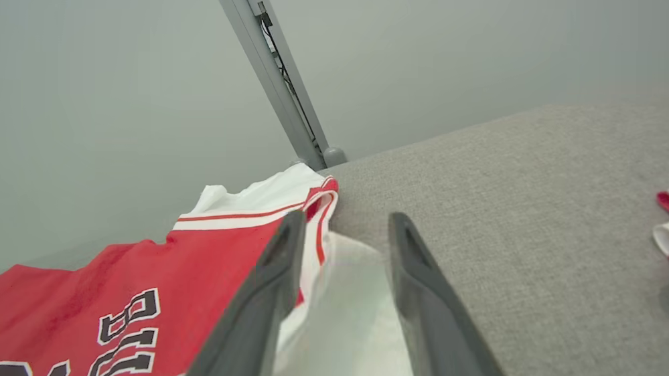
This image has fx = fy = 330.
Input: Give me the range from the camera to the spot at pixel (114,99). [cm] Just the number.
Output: 58.8
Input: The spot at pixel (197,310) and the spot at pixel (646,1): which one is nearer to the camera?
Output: spot at pixel (197,310)
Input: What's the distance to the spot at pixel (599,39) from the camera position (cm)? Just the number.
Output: 47.4
